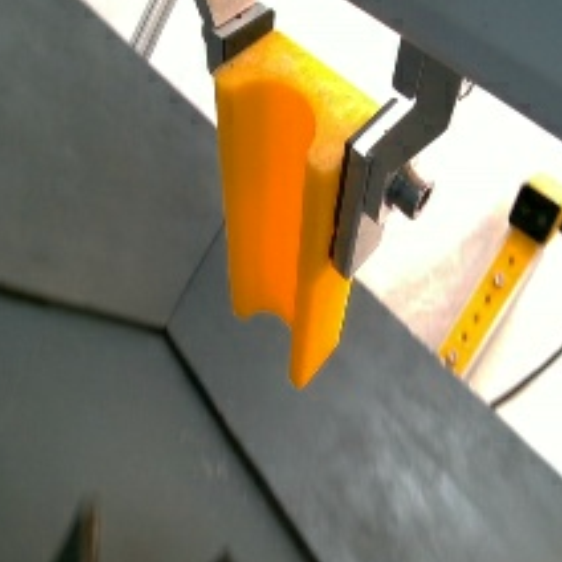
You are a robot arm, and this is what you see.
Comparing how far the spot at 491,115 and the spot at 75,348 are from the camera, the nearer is the spot at 75,348.
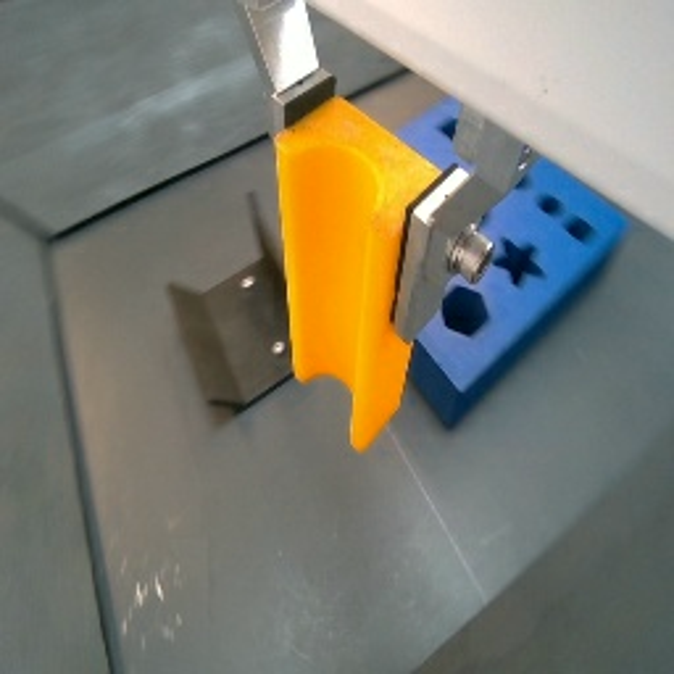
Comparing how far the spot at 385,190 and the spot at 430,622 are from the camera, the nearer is the spot at 385,190.
